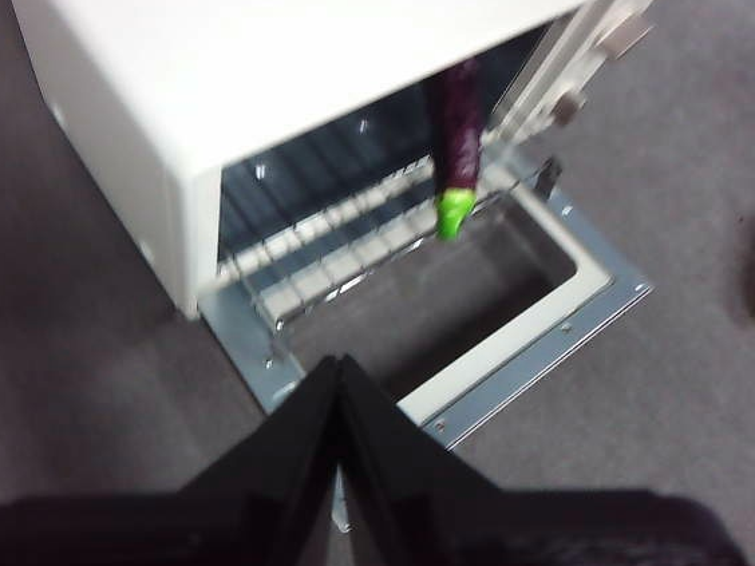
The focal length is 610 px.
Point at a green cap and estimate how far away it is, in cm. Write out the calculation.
Pixel: (455, 202)
Endpoints: (456, 187), (456, 237)
Size in pixels = 237 - 187 = 50 px
True size ≈ 3.3 cm
Distance = focal length · true size / size in pixels = 610 · 3.3 / 50 = 40.3 cm
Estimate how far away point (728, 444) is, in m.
0.463
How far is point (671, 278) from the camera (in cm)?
52.3
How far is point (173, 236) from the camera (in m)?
0.302
